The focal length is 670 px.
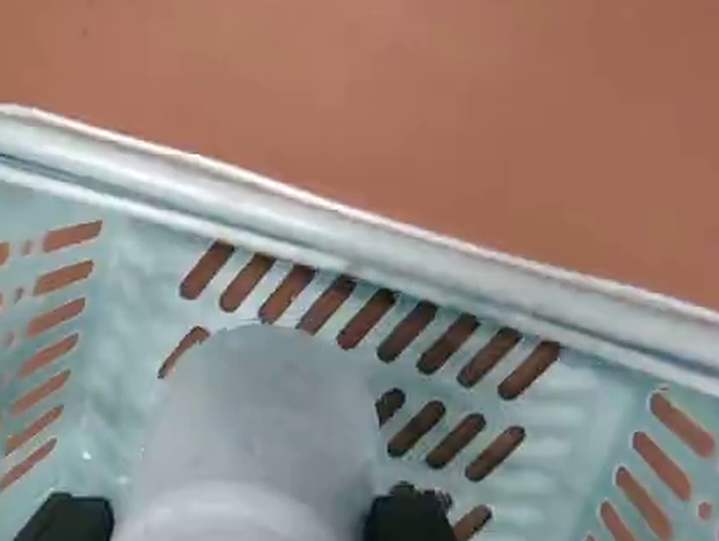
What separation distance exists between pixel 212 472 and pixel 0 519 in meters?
0.188

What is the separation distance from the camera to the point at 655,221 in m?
0.284

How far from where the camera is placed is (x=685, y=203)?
282mm

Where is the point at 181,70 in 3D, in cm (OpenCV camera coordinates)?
(-7.4, -8.3, 27.6)

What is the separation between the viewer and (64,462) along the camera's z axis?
30.0 cm

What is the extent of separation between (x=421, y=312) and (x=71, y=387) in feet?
0.527

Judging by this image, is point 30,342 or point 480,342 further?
point 480,342

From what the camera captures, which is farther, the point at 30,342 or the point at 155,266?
the point at 155,266

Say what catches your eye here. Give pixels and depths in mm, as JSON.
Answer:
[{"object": "cup", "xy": [250, 521], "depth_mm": 111}]

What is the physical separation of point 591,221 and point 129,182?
20.7cm

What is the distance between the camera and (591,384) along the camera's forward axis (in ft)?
0.966

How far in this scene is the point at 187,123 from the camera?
28.0cm

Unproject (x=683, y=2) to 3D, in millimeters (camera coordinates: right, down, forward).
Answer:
(120, -100, 268)

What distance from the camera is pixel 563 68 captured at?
273 mm

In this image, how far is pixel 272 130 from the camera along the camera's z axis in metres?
0.280

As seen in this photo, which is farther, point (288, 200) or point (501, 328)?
point (501, 328)

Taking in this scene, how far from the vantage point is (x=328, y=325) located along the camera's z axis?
294mm

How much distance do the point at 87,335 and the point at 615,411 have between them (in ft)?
0.761
